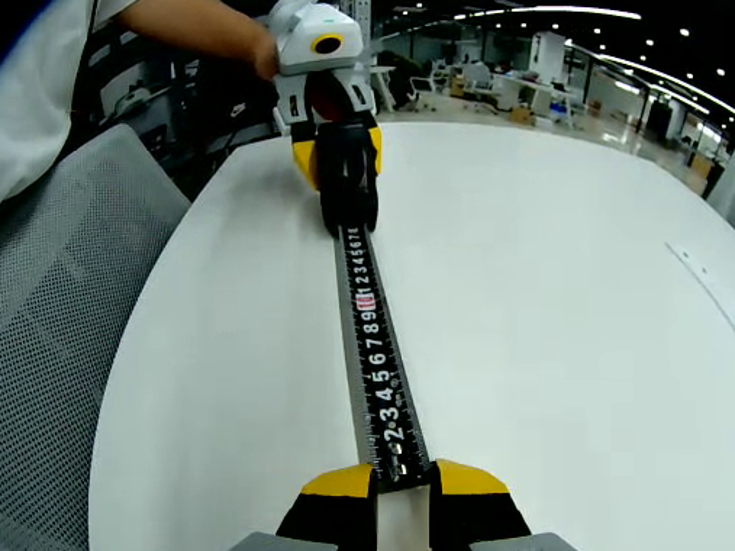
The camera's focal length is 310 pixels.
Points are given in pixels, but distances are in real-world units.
- Please compute the straight-line distance between point [616, 123] and point [297, 105]. Answer in a sentence.
- My estimate is 609.7 cm.
- Estimate depth: point [297, 105]. Tell me briefly.
- Estimated at 28.9 cm.
- How far back from the lens is point [583, 319]? Answer in a sentence.
- The camera is 17.0 cm from point [583, 319].
